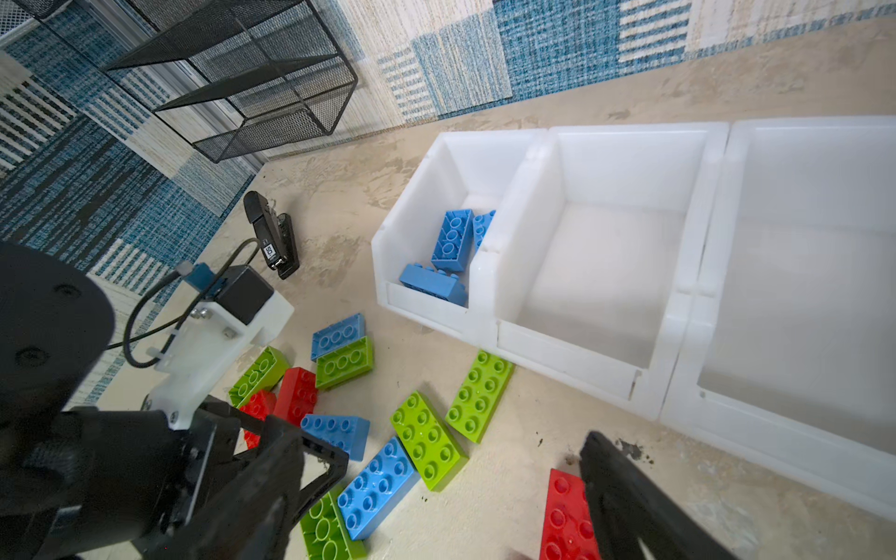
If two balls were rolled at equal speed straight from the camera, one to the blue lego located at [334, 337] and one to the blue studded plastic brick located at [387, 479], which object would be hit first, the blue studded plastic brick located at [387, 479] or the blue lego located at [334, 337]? The blue studded plastic brick
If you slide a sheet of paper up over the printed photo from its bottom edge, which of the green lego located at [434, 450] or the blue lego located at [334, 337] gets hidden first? The green lego
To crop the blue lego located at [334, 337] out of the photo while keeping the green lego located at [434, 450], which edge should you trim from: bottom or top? Top
